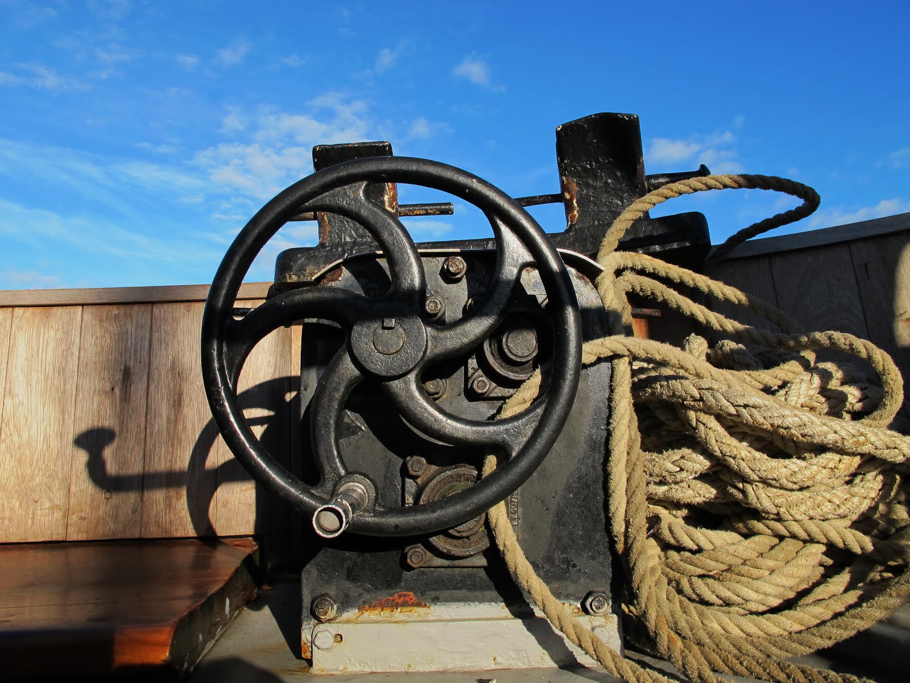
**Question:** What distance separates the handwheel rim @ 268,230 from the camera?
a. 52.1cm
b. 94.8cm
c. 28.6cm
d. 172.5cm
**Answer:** b

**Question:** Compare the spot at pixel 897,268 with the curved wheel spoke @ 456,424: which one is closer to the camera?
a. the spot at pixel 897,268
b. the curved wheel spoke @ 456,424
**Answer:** b

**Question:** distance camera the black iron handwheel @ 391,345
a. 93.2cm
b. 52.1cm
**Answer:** a

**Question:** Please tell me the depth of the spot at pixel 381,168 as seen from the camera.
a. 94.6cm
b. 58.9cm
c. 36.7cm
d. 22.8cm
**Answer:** a

